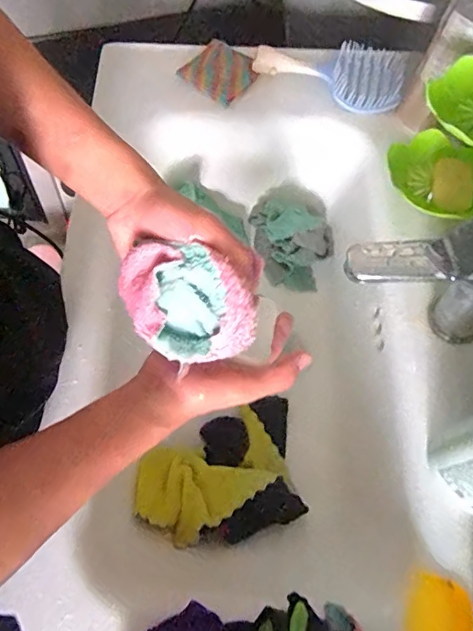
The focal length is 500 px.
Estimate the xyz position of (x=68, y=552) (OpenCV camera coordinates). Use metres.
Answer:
(-0.148, 0.201, 0.427)

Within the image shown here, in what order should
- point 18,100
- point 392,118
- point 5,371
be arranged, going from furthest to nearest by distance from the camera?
point 392,118 > point 5,371 > point 18,100

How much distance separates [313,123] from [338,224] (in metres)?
0.134

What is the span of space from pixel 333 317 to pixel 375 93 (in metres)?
0.285

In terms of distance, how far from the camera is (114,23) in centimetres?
83.0

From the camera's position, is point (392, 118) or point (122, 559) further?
point (392, 118)

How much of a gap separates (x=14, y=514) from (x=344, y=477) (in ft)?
1.170

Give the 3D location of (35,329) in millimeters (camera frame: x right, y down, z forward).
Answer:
(-181, 11, 424)

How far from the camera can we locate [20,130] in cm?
35.1

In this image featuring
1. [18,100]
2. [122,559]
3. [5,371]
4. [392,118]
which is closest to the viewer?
[18,100]

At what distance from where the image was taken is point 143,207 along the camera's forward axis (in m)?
0.356

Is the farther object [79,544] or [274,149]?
[274,149]

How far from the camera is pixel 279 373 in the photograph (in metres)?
0.404

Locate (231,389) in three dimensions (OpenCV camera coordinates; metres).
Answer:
(-0.008, 0.056, 0.395)

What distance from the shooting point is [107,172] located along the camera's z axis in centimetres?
36.0

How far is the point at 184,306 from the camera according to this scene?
36.2 cm

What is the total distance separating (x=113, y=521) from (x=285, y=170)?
468mm

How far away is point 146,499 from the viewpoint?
505mm

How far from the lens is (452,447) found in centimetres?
43.3

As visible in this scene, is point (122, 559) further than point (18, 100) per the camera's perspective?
Yes

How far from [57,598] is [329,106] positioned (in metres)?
0.604

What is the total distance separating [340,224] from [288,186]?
0.084 m

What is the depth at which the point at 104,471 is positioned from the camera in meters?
0.346
